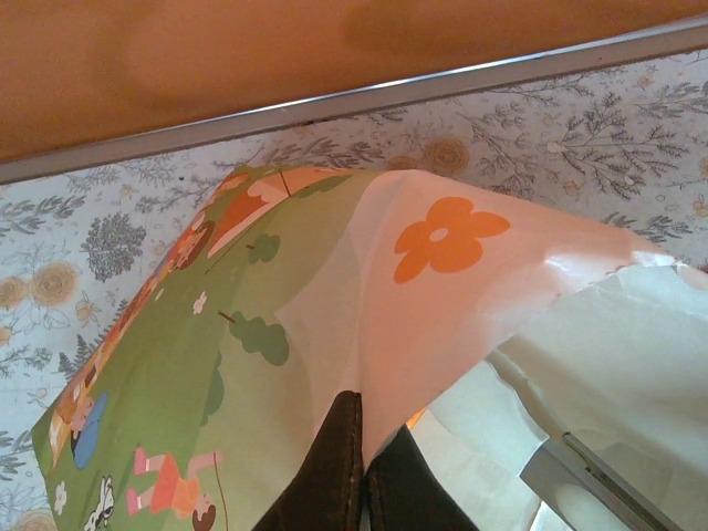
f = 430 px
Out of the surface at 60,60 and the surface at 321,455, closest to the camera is the surface at 321,455.
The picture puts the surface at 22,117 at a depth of 39.5 centimetres.
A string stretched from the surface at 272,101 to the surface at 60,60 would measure 17.7 centimetres.
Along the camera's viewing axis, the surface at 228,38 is 35.4 centimetres out.
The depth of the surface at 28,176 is 41.6 centimetres.
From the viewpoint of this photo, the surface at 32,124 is 40.3 centimetres away.
